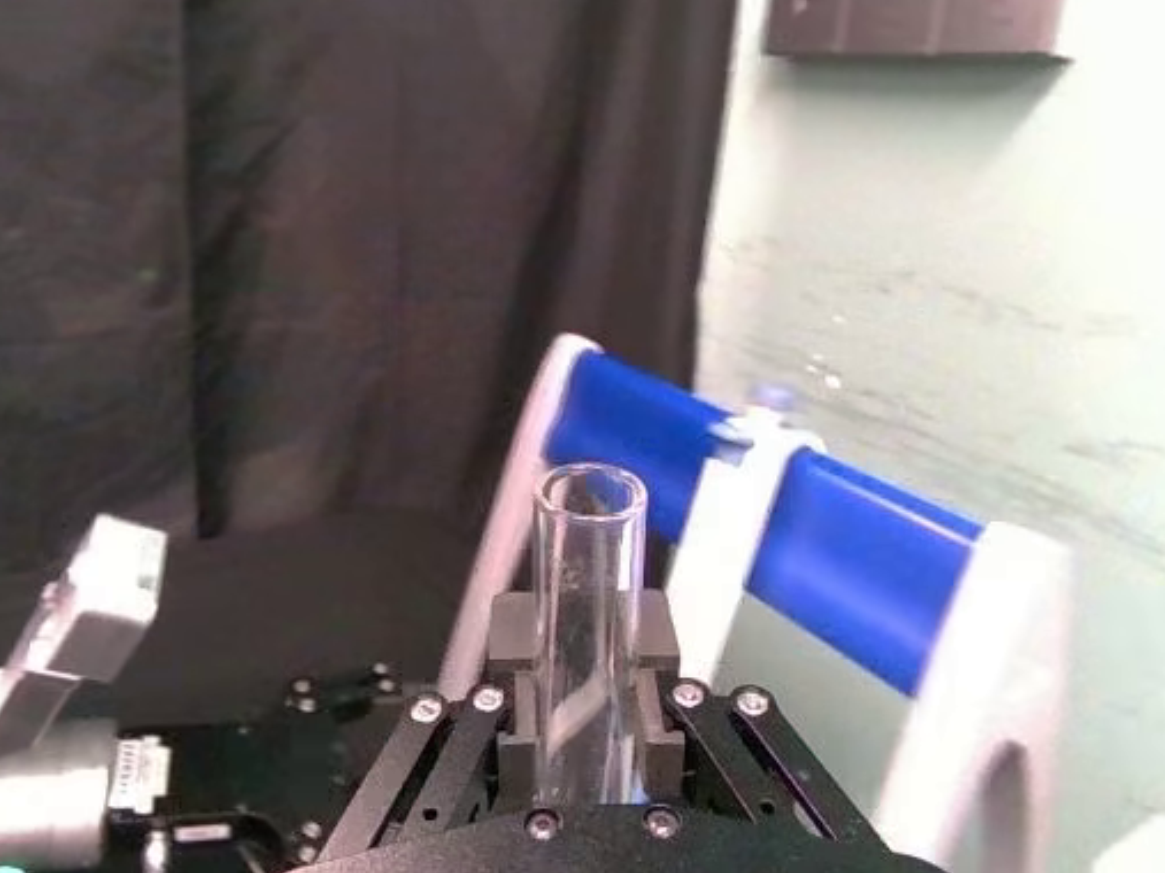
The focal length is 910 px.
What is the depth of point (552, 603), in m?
0.14
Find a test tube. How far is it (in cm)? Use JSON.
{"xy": [591, 501], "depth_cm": 14.0}
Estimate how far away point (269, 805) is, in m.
0.38
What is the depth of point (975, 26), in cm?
65.8
